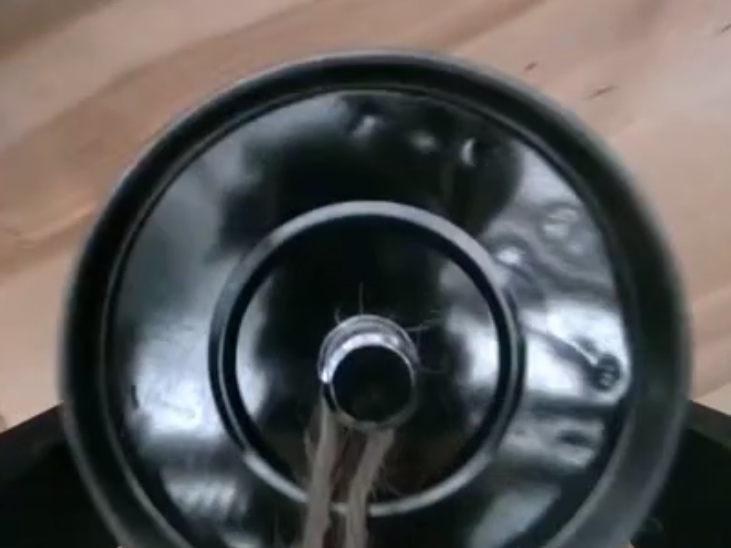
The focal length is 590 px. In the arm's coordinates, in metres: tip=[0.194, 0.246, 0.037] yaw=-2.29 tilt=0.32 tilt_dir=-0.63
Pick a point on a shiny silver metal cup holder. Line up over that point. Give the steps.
Shiny silver metal cup holder: at (368, 327)
Spot straight below the gripper: (371, 399)
Gap right in the picture ~ -0.002 m
Gap up in the picture ~ 0.016 m
Picture right, in the arm's axes = (cos(yaw), sin(yaw)) = (cos(-2.29), sin(-2.29)) = (-0.659, -0.752)
Picture up, in the arm's axes = (-sin(yaw), cos(yaw)) = (0.752, -0.659)
Move = gap right * picture right + gap up * picture up = -0.002 * (-0.659, -0.752) + 0.016 * (0.752, -0.659) = (0.013, -0.009) m
Target = tip + move = (0.194, 0.246) + (0.013, -0.009) = (0.207, 0.237) m
Length of the move = sqrt(0.013**2 + (-0.009)**2) = 0.016 m
Lined up to begin with (within 0.02 m)? 0.016 < 0.02, so yes
